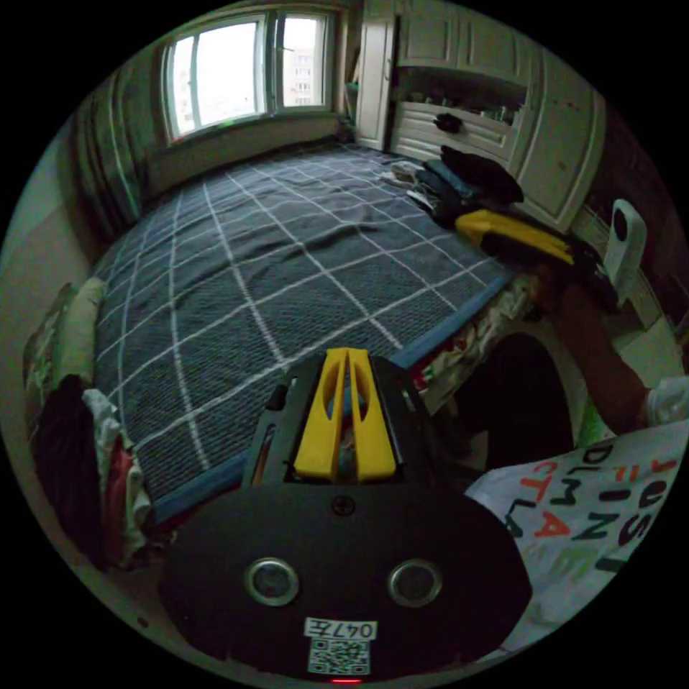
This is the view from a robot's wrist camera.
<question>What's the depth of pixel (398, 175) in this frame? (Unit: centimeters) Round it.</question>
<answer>90</answer>
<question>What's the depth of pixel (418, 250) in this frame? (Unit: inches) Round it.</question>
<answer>23</answer>
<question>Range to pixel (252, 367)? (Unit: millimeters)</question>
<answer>335</answer>
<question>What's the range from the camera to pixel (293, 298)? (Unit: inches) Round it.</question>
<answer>17</answer>
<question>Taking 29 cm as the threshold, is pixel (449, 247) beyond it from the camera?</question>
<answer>yes</answer>
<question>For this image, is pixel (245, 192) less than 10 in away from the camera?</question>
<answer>no</answer>
